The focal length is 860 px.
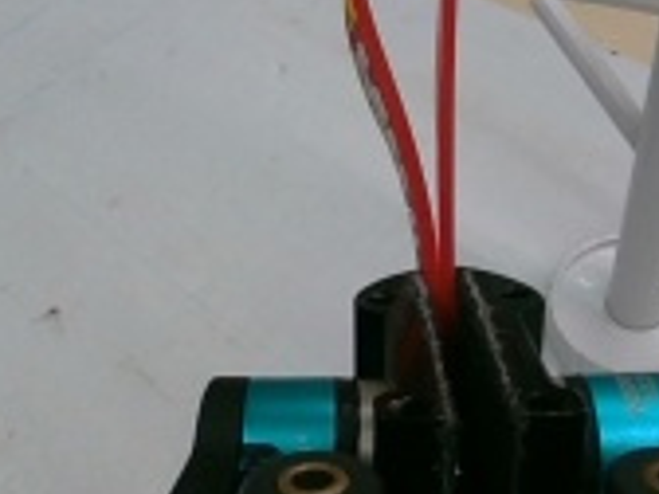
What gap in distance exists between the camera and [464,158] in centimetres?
35.2

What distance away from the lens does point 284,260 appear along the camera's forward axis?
13.01 inches

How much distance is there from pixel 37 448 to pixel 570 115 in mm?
247

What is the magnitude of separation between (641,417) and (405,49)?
33.8 centimetres

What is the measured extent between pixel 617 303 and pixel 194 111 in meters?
0.21

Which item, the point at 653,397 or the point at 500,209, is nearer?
the point at 653,397

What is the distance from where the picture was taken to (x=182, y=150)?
37.8 cm

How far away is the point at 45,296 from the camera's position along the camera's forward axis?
1.101 ft

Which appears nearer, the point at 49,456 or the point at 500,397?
the point at 500,397

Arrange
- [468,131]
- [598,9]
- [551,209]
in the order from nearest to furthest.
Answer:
[551,209] < [468,131] < [598,9]

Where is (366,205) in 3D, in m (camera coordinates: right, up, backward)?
(0.015, 0.016, -0.342)

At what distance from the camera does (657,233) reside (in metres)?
0.24

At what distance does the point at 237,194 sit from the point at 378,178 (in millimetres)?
59

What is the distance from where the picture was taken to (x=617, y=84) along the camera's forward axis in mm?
231

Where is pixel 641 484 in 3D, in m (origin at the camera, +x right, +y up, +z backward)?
(0.026, -0.019, -0.068)

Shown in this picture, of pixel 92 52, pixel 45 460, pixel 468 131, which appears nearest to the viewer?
pixel 45 460

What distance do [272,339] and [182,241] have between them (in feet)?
0.21

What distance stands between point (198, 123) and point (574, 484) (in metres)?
0.33

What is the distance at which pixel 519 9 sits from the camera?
41.4 cm

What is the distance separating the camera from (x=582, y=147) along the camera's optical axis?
34.7 cm

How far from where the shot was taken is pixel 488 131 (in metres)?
0.36

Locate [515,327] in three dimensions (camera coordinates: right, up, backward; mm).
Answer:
(21, -9, -94)
